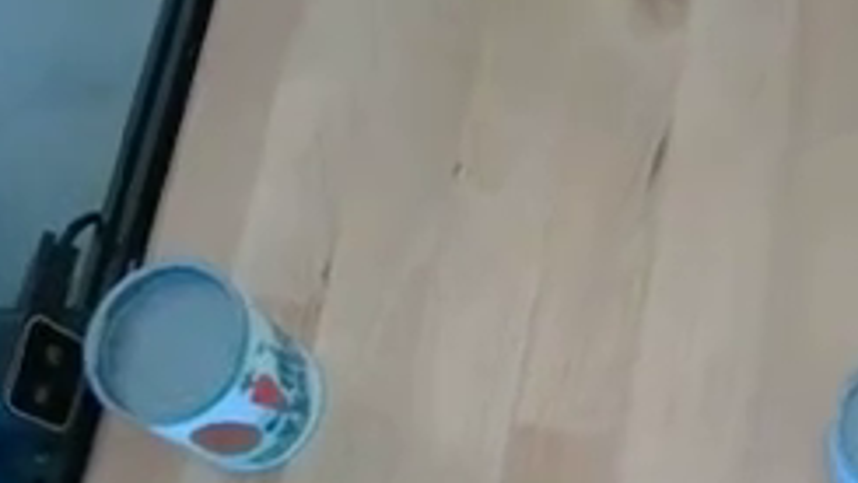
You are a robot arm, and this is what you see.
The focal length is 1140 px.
(1) With the gripper opened to 100 millimeters, will the can @ x=197, y=369 fit between the fingers?
Solution: yes
(2) How long is it, the can @ x=197, y=369? Answer in a sentence.
Solution: It comes to about 101 millimeters.
(3) In this picture, how far from the camera is the can @ x=197, y=369? Tell me briefly.
Solution: Roughly 426 millimeters.
